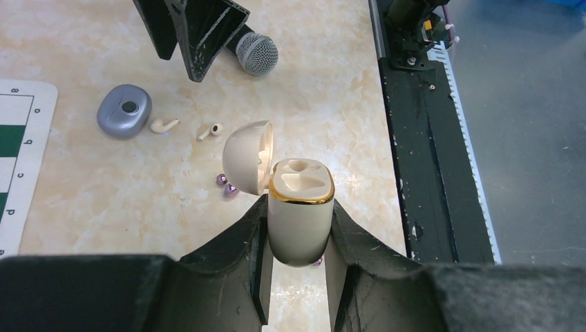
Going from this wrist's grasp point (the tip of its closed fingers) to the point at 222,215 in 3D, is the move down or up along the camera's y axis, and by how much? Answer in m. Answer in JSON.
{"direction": "down", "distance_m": 0.035}

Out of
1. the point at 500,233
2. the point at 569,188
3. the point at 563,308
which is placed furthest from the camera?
the point at 569,188

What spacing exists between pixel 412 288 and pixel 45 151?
39.3 centimetres

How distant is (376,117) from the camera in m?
0.428

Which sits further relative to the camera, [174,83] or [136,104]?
[174,83]

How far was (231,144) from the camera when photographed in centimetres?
9.4

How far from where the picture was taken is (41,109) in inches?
12.81

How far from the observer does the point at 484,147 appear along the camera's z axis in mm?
449

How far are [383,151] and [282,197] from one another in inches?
13.50

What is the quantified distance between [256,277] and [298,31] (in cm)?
44.0

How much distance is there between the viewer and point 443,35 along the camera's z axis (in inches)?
20.53

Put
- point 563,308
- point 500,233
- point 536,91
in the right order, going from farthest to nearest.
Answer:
point 536,91 → point 500,233 → point 563,308

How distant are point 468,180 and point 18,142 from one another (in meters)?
0.543

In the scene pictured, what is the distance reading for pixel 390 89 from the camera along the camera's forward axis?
45.0 centimetres

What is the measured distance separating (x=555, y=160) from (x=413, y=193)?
0.274 meters

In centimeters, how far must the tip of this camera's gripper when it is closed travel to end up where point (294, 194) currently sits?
5.8

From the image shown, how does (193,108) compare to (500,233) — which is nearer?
(193,108)

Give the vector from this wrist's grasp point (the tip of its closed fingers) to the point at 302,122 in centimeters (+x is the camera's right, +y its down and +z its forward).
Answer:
(0.6, -7.7, 24.8)

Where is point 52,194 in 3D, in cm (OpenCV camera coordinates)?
(-24.9, 2.9, 29.9)

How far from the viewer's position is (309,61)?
43.8cm

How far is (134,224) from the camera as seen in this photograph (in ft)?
1.006

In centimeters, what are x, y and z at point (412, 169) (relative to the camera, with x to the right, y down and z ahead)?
(15.7, 0.4, 40.7)

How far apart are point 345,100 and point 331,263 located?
353 mm

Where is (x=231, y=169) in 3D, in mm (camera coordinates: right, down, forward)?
(-20, 1, 92)

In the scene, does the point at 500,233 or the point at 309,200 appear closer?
the point at 309,200

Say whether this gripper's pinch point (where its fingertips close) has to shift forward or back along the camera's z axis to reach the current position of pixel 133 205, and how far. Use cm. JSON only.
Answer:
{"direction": "forward", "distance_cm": 16.4}

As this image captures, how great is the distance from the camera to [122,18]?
1.287ft
